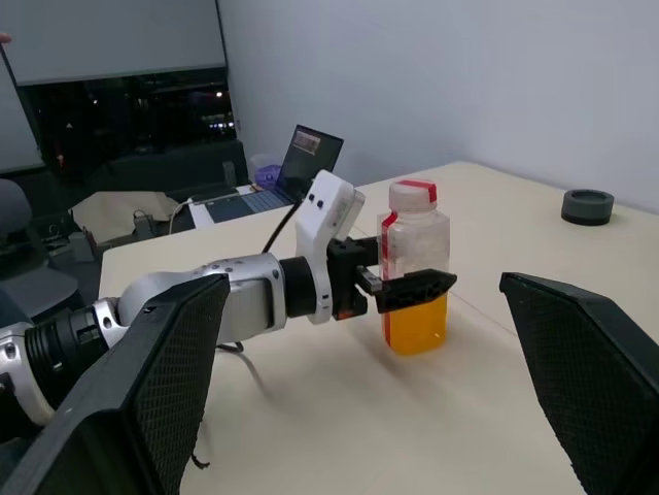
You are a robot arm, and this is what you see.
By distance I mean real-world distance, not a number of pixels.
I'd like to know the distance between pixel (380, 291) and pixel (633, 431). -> 25.9 centimetres.
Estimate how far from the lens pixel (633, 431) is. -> 6.0 centimetres.
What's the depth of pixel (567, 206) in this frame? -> 61.1 centimetres.
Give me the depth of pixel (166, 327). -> 6.9 centimetres.
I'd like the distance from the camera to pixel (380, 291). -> 31.9 centimetres.
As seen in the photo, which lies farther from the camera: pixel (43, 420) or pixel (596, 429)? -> Pixel (43, 420).
